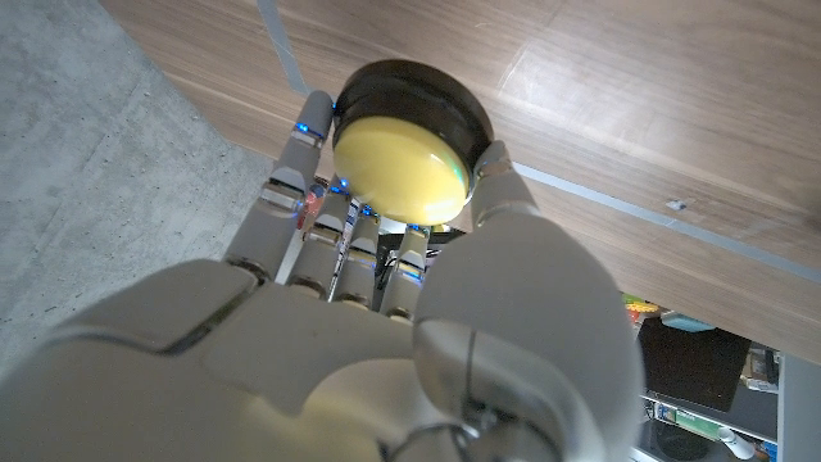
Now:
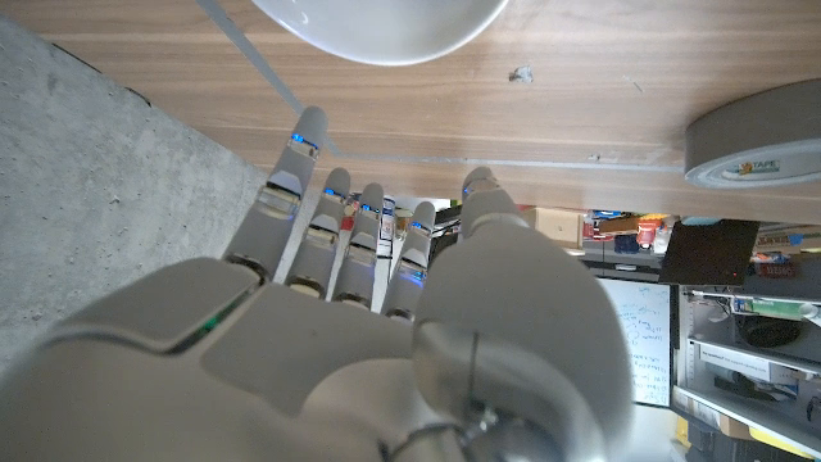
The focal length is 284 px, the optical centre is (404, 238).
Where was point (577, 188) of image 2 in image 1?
[606, 247]
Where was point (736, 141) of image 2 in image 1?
out of view
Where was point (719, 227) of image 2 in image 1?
[698, 337]
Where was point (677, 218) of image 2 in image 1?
[656, 314]
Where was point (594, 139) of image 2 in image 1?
[713, 169]
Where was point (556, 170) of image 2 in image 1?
[602, 211]
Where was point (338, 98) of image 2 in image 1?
out of view
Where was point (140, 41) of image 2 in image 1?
out of view
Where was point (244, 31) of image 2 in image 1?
out of view
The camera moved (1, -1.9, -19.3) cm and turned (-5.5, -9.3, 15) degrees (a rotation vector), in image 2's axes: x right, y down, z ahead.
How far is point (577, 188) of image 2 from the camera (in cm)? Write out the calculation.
In image 1: (606, 247)
Lens distortion: small
Corrected for the turn = (606, 247) rotated by (5.5, 9.3, -15) degrees = (678, 152)
Shift in x = 678 − 577 = 101 px
Pixels from centre = 678 − 404 = 274 px
Depth = (focal length × move right − pixels from centre × move ahead) / shift = (284 × 1 − 274 × (-19.3)) / 101 = (284 − (-5288.2)) / 101 = 5572.2 / 101 = 55.2 cm
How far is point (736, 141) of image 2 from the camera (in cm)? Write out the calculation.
In image 1: out of view, so can't triangulate
Depth ≈ 27.2 cm
